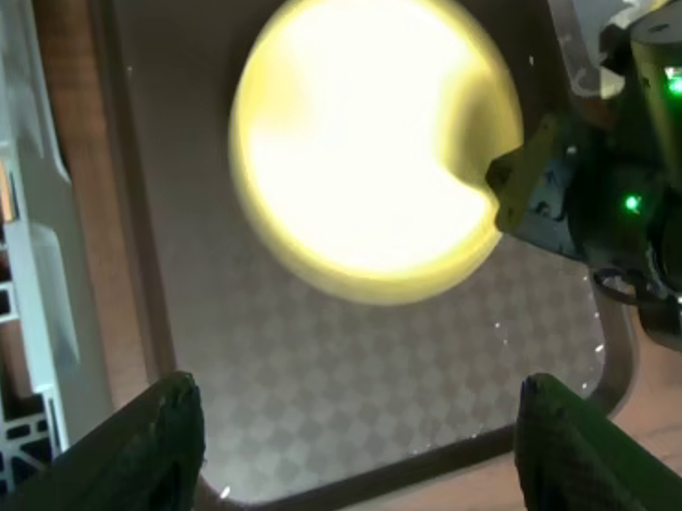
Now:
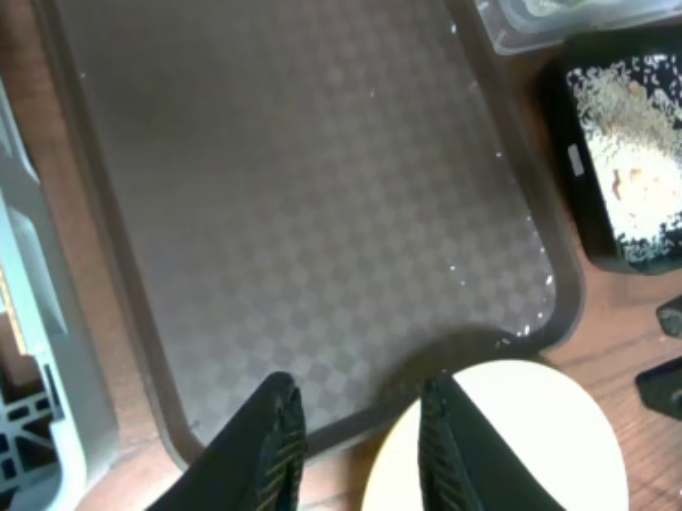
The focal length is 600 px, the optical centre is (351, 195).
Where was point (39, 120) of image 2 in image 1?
[78, 114]
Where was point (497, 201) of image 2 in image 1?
[554, 255]
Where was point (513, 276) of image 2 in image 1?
[561, 340]
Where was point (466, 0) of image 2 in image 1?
[547, 31]
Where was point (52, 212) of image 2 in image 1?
[80, 217]
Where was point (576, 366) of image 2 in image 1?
hidden
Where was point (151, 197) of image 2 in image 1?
[186, 210]
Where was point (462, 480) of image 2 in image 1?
on the gripper
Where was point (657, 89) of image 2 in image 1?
out of view
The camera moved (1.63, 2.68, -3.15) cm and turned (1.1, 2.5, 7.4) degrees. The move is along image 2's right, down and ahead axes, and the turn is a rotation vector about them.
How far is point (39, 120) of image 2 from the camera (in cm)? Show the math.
Match in image 1: (78, 114)
Lens distortion: small
Corrected for the turn = (78, 114) rotated by (-1.1, -2.5, -7.4) degrees = (39, 162)
Parallax in y = 162 − 120 = 42 px
Pixels from centre = 162 − 195 = -33 px
Depth = (focal length × move down − pixels from centre × move ahead) / parallax = (600 × 2.68 − (-33) × (-3.15)) / 42 = (1608 − 103.95) / 42 = 1504.05 / 42 = 35.8 cm
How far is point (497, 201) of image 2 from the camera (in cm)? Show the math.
Match in image 1: (554, 255)
Lens distortion: small
Corrected for the turn = (554, 255) rotated by (-1.1, -2.5, -7.4) degrees = (532, 241)
Parallax in y = 241 − 201 = 40 px
Pixels from centre = 241 − 195 = 46 px
Depth = (focal length × move down − pixels from centre × move ahead) / parallax = (600 × 2.68 − 46 × (-3.15)) / 40 = (1608 − (-144.9)) / 40 = 1752.9 / 40 = 43.8 cm
